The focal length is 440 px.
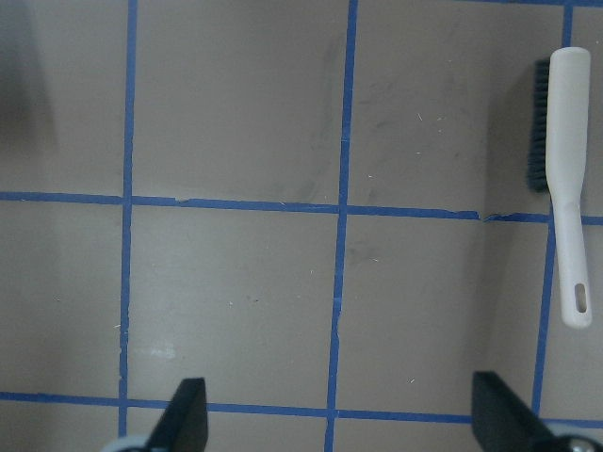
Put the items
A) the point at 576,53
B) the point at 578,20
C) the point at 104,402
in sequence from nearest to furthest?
the point at 576,53, the point at 578,20, the point at 104,402

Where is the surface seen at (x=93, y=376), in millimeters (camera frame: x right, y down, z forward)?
(-245, 174, 511)

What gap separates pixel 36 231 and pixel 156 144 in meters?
0.172

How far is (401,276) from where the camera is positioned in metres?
0.495

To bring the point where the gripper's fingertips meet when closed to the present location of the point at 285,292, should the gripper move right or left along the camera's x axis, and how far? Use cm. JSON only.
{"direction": "left", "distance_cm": 3.2}

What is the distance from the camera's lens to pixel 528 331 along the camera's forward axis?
49.8cm

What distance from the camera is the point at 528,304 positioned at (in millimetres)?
495

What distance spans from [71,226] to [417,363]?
426mm

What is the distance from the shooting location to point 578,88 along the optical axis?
0.425m

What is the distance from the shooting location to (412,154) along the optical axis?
483 mm

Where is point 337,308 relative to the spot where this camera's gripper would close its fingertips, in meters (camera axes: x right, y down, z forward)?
(0.028, 0.035, 0.339)

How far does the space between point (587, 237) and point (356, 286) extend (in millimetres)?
264

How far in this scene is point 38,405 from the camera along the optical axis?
0.516m

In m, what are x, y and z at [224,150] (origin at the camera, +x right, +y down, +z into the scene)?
(-0.086, -0.086, 0.486)

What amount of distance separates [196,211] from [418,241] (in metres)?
0.252

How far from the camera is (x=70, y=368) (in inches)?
20.12

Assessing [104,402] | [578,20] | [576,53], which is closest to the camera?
[576,53]

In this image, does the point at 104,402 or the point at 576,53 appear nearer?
the point at 576,53

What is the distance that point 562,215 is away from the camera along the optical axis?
432mm

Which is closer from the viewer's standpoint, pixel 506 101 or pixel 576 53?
pixel 576 53

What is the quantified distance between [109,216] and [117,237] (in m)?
0.026

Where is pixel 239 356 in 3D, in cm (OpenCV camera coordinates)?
(-7.3, 14.9, 50.6)

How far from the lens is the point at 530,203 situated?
1.593 ft

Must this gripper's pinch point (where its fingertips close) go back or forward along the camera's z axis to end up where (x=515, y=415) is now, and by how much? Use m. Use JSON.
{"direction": "back", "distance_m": 0.045}

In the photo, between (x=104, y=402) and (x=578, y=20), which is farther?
(x=104, y=402)

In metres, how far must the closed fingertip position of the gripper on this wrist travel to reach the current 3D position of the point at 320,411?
0.383

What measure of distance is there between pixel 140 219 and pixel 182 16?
0.748ft
